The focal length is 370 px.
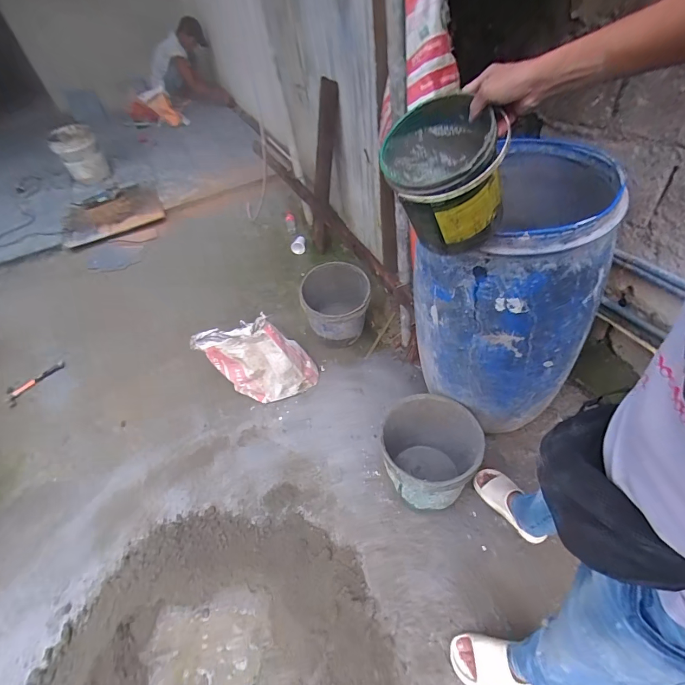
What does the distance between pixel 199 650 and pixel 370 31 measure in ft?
6.02

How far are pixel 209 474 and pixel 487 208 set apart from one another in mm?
1351

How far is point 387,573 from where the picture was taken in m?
1.16

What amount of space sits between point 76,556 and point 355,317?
133.8 centimetres

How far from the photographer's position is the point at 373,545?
121.3 centimetres

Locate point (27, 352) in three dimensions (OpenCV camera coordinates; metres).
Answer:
(-1.523, 0.048, 1.797)

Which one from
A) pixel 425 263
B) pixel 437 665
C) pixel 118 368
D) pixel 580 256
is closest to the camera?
pixel 580 256

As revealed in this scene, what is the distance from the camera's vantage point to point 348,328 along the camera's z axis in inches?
63.22

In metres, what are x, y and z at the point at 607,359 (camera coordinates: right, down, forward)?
(0.897, 0.056, 1.259)

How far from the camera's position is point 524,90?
1.593 ft

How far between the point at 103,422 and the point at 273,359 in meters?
0.85

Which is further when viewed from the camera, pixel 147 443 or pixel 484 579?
pixel 147 443

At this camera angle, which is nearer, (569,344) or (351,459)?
(569,344)

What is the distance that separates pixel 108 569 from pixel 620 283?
1871 mm

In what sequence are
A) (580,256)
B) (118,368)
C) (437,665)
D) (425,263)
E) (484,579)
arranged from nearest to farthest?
(580,256), (425,263), (437,665), (484,579), (118,368)

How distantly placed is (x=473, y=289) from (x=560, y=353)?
31.3 centimetres

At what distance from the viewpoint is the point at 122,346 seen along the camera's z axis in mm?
1884

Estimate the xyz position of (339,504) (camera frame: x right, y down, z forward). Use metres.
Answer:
(-0.011, 0.580, 1.332)

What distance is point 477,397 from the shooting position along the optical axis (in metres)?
1.12

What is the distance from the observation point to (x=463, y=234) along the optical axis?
0.64m

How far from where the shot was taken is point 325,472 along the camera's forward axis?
4.670ft

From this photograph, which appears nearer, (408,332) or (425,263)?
(425,263)

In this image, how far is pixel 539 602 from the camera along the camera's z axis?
1.07 metres
